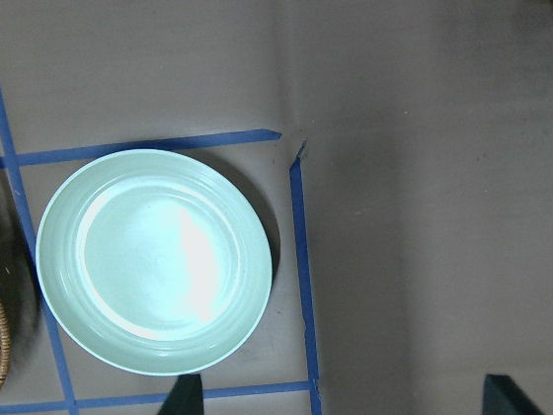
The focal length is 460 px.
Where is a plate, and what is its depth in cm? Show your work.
Pixel: (152, 251)
Endpoints: (46, 208), (261, 316)
Apparent size = √((261 − 46)² + (316 − 208)²) = 241 px
Actual size ≈ 19.7 cm
Depth = focal length × actual size ÷ apparent size = 460 × 19.7 ÷ 241 = 37.6 cm
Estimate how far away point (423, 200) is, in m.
0.40
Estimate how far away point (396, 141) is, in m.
0.38
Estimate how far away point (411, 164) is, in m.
0.39
